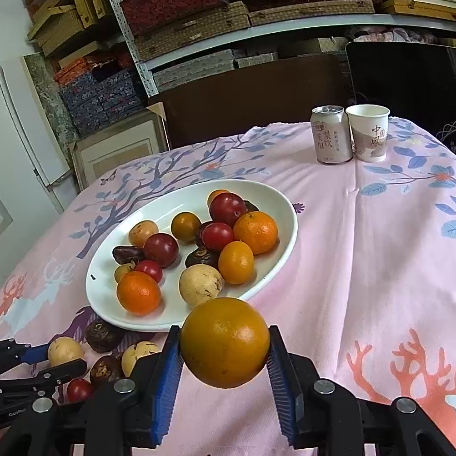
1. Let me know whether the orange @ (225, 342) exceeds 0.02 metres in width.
yes
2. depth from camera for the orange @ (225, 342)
roughly 10 centimetres
